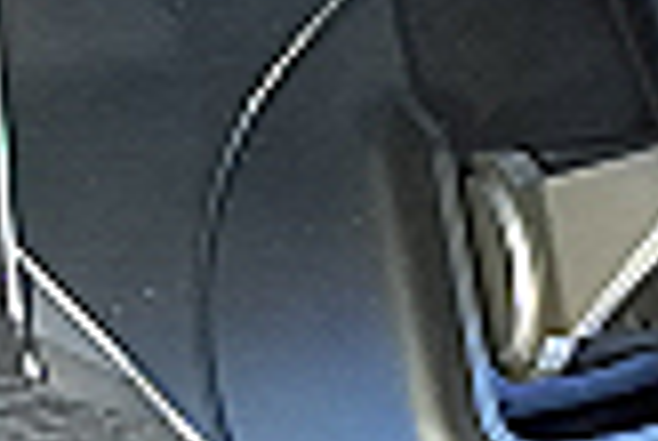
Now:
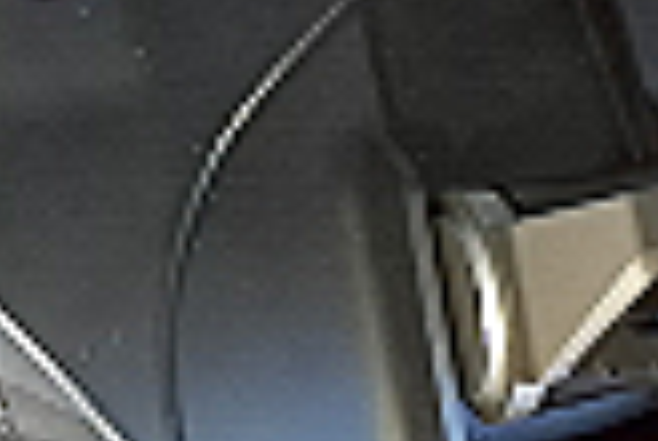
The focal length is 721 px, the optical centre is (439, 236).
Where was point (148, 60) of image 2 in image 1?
[178, 24]
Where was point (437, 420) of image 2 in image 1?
[469, 388]
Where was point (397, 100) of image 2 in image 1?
[422, 66]
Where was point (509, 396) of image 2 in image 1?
[540, 350]
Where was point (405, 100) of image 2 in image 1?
[430, 66]
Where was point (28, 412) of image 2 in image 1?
[68, 373]
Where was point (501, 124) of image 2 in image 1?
[526, 90]
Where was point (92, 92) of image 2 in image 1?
[124, 56]
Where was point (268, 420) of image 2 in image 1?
[301, 379]
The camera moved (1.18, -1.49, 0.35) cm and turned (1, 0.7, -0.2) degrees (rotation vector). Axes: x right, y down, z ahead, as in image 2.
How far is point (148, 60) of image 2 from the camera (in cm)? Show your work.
Same point in image 1: (178, 24)
Lens distortion: small
Without the rotation = (178, 24) rotated by (-1, -0.7, 0.2) degrees = (170, 36)
Disparity in y = 36 - 60 = -24 px
Pixels from centre = 36 - 236 = -200 px
Depth = (focal length × move down - pixels from centre × move ahead) / disparity = (721 × (-1.49) - (-200) × 0.35) / (-24) = (-1074.29 - (-70)) / (-24) = -1004.29 / (-24) = 41.8 cm
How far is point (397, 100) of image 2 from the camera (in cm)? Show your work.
Same point in image 1: (422, 66)
Lens distortion: small
Without the rotation = (422, 66) rotated by (-1, -0.7, 0.2) degrees = (414, 79)
Disparity in y = 79 - 100 = -21 px
Pixels from centre = 79 - 236 = -157 px
Depth = (focal length × move down - pixels from centre × move ahead) / disparity = (721 × (-1.49) - (-157) × 0.35) / (-21) = (-1074.29 - (-54.95)) / (-21) = -1019.34 / (-21) = 48.5 cm
